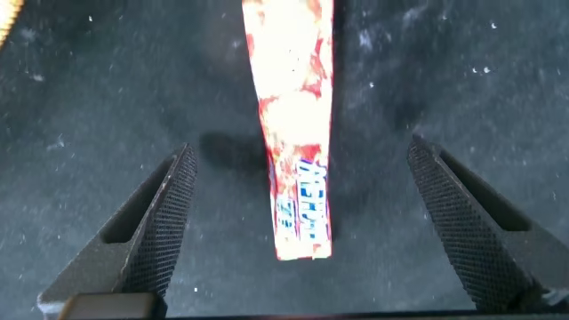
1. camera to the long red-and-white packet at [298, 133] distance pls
Approximately 11 centimeters
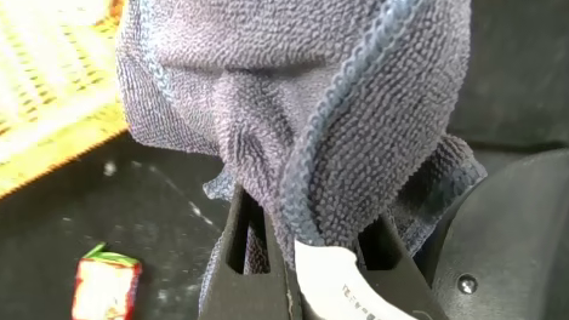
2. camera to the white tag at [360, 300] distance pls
Approximately 7 centimeters
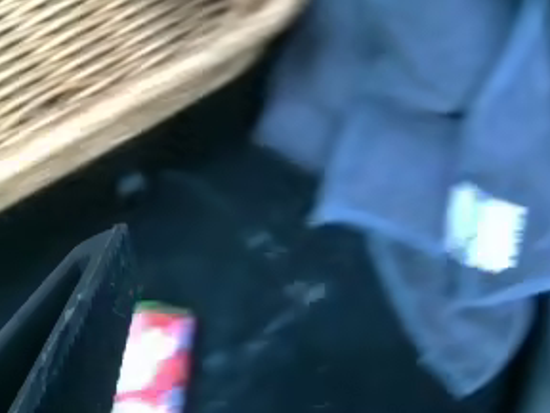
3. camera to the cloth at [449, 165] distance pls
Approximately 24 centimeters
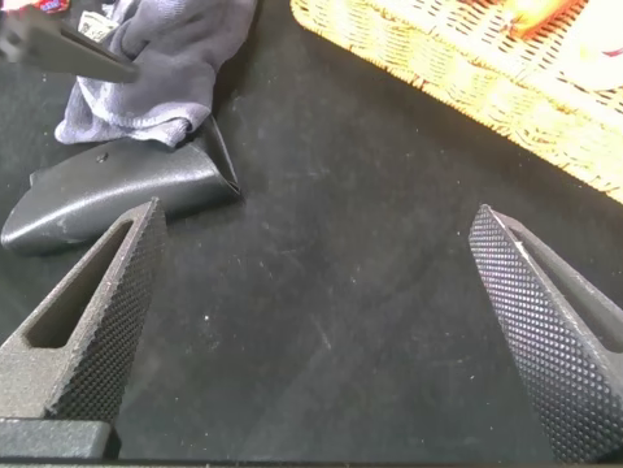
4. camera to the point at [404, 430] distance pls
Approximately 26 centimeters
